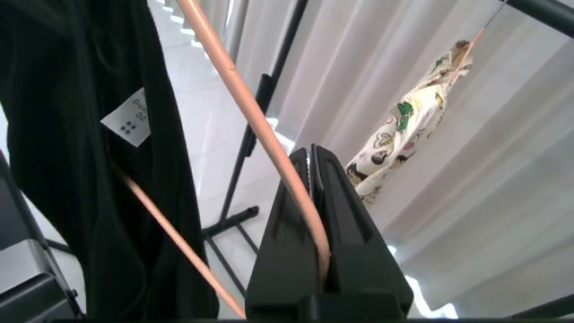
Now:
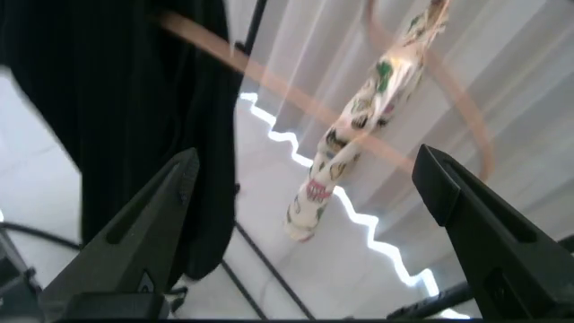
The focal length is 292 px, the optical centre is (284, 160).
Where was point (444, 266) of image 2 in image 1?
[467, 301]
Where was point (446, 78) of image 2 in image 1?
[467, 110]
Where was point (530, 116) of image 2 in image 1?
[557, 150]
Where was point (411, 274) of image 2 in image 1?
[432, 309]
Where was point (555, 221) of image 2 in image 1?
out of view
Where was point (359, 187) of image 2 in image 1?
[377, 214]
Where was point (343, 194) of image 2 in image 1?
hidden
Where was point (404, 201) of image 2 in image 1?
[425, 231]
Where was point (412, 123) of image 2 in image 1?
[432, 153]
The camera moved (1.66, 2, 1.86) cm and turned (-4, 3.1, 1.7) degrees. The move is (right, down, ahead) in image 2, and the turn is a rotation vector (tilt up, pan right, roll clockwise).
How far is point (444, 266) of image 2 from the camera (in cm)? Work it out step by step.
Match in image 1: (467, 301)
Lens distortion: small
With the camera's turn undone = (467, 301) rotated by (4, -3.1, -1.7) degrees = (444, 268)
Disparity in y = 268 - 266 = 2 px, too small to triangulate
Depth ≈ 123.4 cm
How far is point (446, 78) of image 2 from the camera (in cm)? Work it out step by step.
Match in image 1: (467, 110)
Lens distortion: small
With the camera's turn undone = (467, 110) rotated by (4, -3.1, -1.7) degrees = (446, 86)
Disparity in y = 86 - 78 = 8 px, too small to triangulate
Depth ≈ 99.1 cm
